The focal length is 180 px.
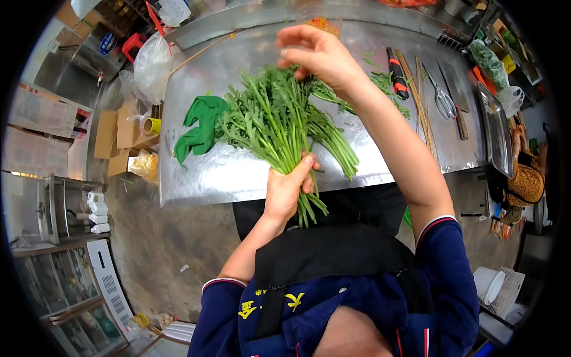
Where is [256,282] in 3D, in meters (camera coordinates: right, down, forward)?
(-0.033, 0.138, 0.216)

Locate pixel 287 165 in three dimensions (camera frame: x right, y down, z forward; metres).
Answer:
(0.009, -0.020, 0.273)

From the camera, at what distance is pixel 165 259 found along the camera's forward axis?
119.5cm

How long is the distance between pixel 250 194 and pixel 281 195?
185 millimetres

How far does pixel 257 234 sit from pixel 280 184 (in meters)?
0.093

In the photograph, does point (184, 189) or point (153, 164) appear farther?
point (153, 164)

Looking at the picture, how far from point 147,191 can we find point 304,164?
5.170 feet

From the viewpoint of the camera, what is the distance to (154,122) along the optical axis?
2.489 ft

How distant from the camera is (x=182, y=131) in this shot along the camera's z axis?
1.544ft

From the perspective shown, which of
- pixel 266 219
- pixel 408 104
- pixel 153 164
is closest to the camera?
pixel 266 219

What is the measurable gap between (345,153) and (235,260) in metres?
0.325

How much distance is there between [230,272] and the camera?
1.032ft

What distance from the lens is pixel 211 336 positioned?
0.491 feet

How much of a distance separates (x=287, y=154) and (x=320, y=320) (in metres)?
0.219

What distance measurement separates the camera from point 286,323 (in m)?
0.136

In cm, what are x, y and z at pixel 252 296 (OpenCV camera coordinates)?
(-3.8, 15.4, 20.3)

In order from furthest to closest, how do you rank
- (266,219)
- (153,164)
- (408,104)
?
(153,164), (408,104), (266,219)

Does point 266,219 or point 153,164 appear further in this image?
point 153,164

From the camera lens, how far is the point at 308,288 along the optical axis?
0.201 m

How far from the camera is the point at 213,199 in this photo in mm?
444

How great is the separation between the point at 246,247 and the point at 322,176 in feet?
0.762

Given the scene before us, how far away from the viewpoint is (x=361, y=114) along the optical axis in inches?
7.85
